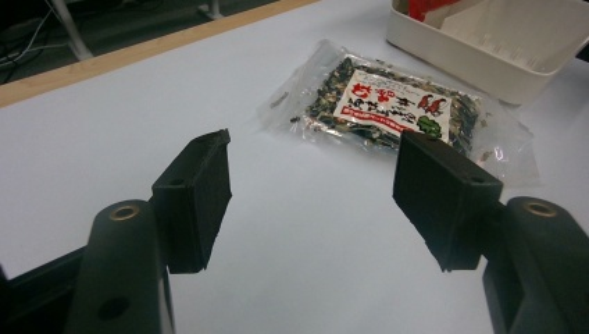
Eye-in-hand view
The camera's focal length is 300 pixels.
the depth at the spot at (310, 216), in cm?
about 25.5 cm
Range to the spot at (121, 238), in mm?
about 64 mm
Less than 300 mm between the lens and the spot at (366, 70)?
no
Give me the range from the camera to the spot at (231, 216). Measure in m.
about 0.249 m
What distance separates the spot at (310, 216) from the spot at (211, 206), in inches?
about 6.9 in
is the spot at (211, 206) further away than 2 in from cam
yes
